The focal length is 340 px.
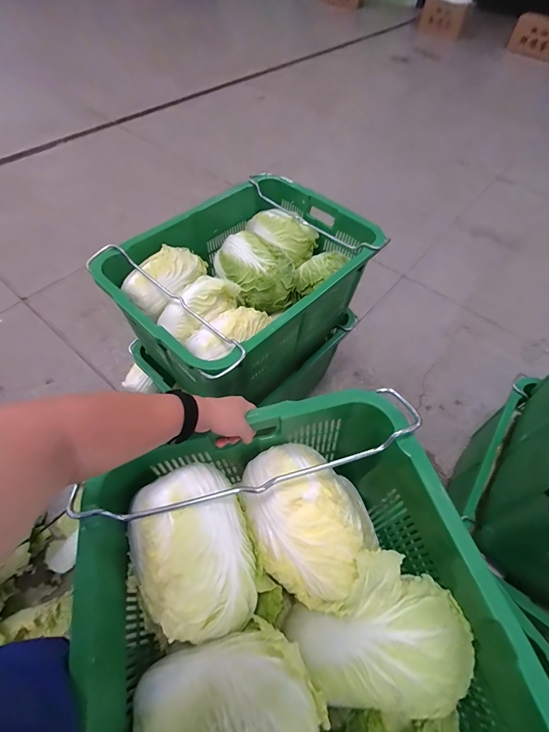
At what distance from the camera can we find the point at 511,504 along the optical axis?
751 mm

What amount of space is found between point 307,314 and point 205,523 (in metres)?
0.603

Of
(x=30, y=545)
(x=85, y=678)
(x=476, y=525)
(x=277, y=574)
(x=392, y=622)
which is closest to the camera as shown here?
(x=85, y=678)

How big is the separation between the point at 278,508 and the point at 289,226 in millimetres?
883

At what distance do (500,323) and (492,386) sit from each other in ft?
1.643

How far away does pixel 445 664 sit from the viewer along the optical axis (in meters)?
0.406

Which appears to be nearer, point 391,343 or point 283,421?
point 283,421

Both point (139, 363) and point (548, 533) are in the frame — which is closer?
point (548, 533)

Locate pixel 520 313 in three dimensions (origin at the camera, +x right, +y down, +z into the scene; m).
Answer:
(1.231, -0.262, 1.704)

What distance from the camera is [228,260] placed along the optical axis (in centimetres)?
101.8

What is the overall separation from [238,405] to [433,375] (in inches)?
50.78

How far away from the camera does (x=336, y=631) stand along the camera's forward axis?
45.3 cm

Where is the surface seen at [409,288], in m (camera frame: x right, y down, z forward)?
(0.729, -0.417, 1.838)

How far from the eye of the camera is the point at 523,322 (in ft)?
5.549

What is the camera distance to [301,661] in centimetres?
43.9

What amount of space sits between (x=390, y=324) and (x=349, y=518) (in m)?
1.419

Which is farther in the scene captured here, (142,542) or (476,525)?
(476,525)

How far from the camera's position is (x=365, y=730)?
1.555 ft

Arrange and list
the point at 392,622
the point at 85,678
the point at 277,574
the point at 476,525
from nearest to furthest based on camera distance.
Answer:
the point at 85,678 → the point at 392,622 → the point at 277,574 → the point at 476,525

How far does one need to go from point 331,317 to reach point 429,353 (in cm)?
78.8

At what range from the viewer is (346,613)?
1.475ft

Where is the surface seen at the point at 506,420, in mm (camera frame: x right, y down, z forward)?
(723, 172, 1065)

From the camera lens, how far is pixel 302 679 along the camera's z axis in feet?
1.407
